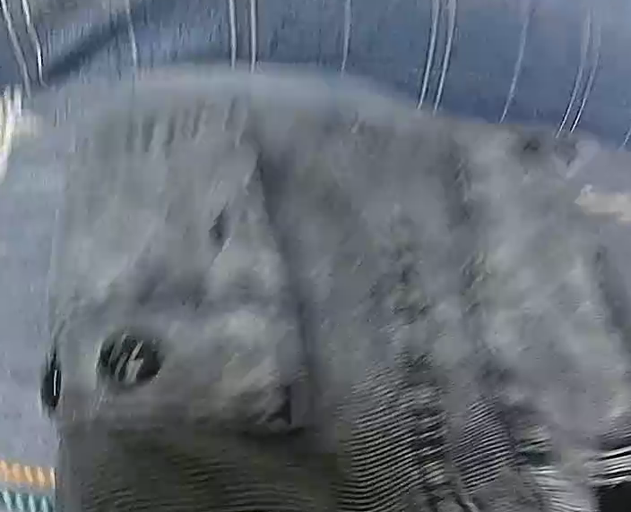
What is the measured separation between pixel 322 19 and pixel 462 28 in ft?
0.38

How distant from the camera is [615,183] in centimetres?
36.6

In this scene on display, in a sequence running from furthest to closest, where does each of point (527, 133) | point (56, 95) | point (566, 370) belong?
point (527, 133), point (56, 95), point (566, 370)

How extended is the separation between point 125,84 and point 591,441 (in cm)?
31.7

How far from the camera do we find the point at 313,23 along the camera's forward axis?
0.38m

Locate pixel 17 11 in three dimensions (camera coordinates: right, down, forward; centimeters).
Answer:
(-18.7, -18.1, 31.2)

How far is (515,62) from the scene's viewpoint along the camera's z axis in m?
0.44

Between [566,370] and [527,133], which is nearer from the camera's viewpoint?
[566,370]

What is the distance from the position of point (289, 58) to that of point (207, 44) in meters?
0.06

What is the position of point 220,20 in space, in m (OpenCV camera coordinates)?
(-0.058, -0.169, 0.361)

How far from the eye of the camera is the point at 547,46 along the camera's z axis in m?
0.43

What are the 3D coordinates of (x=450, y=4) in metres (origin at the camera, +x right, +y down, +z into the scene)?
(0.114, -0.202, 0.396)

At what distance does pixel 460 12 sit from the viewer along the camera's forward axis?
401 millimetres

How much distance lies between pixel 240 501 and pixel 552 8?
0.48 m

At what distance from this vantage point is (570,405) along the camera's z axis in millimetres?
163

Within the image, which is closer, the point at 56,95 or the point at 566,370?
the point at 566,370

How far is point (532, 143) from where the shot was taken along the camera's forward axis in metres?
0.39

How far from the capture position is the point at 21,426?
136mm

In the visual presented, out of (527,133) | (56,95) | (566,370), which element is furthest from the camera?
(527,133)

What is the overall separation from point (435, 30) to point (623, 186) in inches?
7.11

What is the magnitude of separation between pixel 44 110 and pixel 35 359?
19.6 cm

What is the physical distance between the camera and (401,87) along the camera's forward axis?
0.43 m
